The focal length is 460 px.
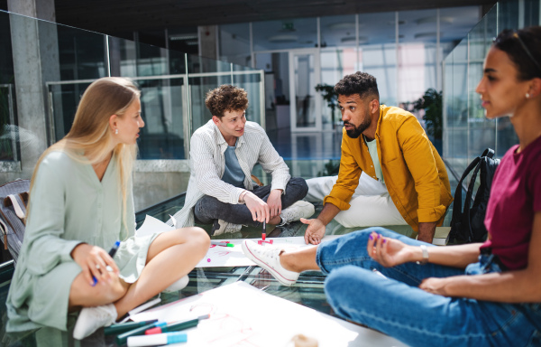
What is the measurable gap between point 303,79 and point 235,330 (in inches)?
488

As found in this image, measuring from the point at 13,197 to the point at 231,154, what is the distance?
1.51m

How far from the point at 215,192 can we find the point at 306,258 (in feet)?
4.42

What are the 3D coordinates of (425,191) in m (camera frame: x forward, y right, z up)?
(2.70, 0.91, -0.10)

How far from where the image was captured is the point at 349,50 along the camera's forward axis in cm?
1300

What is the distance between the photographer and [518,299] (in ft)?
4.13

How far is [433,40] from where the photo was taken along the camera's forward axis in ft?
41.3

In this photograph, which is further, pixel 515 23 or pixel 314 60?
pixel 314 60

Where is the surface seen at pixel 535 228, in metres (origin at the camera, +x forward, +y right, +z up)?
(1.21, 0.70, -0.14)

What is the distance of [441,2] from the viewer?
1046 cm

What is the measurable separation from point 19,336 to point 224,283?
0.92 metres

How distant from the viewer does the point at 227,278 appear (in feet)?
7.82

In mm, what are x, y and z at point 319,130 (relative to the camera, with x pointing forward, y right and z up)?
(13852, 1485, 1294)

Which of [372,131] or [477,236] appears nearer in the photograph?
[477,236]

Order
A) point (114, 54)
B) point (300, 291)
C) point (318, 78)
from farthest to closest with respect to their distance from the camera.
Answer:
1. point (318, 78)
2. point (114, 54)
3. point (300, 291)

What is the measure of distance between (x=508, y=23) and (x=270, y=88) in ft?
36.9

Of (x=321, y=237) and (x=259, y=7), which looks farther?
(x=259, y=7)

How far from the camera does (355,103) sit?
9.08ft

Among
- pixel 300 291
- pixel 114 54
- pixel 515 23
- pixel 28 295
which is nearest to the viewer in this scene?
pixel 28 295

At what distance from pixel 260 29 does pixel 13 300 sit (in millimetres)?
12239

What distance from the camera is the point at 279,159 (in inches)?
145

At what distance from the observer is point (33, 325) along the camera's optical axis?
180cm

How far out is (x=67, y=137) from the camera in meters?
1.82
